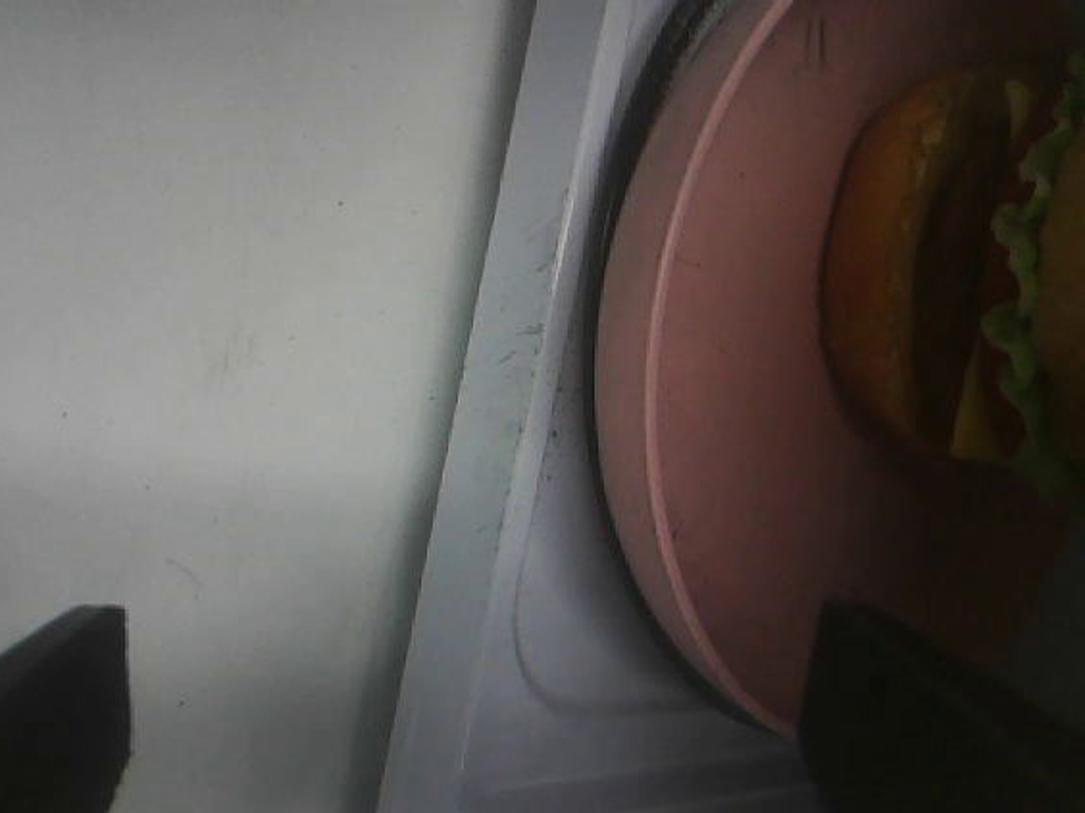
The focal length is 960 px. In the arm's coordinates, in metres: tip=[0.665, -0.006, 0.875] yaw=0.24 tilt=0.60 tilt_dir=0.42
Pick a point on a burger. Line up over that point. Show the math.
Burger: pixel (955, 250)
Spot straight below the gripper: (154, 438)
Error right in the image ≈ 0.191 m
Error up in the image ≈ 0.041 m
Image right, in the arm's axes = (cos(yaw), sin(yaw)) = (cos(0.24), sin(0.24)) = (0.971, 0.238)
Image up, in the arm's axes = (-sin(yaw), cos(yaw)) = (-0.238, 0.971)
Move = error right * image right + error up * image up = 0.191 * (0.971, 0.238) + 0.041 * (-0.238, 0.971) = (0.176, 0.085) m
Target = tip + move = (0.665, -0.006) + (0.176, 0.085) = (0.841, 0.079) m
Distance to move = sqrt(0.176^2 + 0.085^2) = 0.195 m
Lined up before moving (within 0.02 m)? 0.195 >= 0.02, so no
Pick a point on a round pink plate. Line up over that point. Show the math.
Round pink plate: pixel (762, 508)
Spot straight below the gripper: (154, 438)
Error right in the image ≈ 0.158 m
Error up in the image ≈ -0.033 m
Image right, in the arm's axes = (cos(yaw), sin(yaw)) = (cos(0.24), sin(0.24)) = (0.971, 0.238)
Image up, in the arm's axes = (-sin(yaw), cos(yaw)) = (-0.238, 0.971)
Move = error right * image right + error up * image up = 0.158 * (0.971, 0.238) + (-0.033) * (-0.238, 0.971) = (0.161, 0.006) m
Target = tip + move = (0.665, -0.006) + (0.161, 0.006) = (0.826, 0.000) m
Distance to move = sqrt(0.161^2 + 0.006^2) = 0.161 m
Lined up before moving (within 0.02 m)? 0.161 >= 0.02, so no
